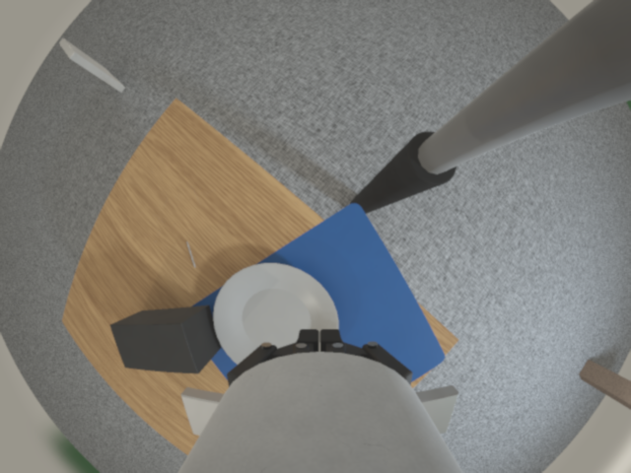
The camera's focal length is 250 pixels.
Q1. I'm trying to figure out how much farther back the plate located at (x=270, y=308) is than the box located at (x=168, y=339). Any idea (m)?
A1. Approx. 0.086 metres.

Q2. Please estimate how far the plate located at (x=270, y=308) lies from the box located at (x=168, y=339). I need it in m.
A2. Approx. 0.166 metres.

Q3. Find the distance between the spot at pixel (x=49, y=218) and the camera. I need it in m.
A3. Approx. 1.243 metres.

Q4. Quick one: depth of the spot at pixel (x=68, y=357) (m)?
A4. Approx. 1.272 metres.

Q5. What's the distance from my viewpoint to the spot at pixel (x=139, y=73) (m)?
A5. Approx. 1.192 metres.

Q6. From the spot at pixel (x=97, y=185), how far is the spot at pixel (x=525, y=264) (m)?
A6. Approx. 2.870 metres.

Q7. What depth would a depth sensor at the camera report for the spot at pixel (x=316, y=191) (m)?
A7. Approx. 1.181 metres.

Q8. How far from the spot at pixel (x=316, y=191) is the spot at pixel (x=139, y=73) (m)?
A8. Approx. 1.594 metres.

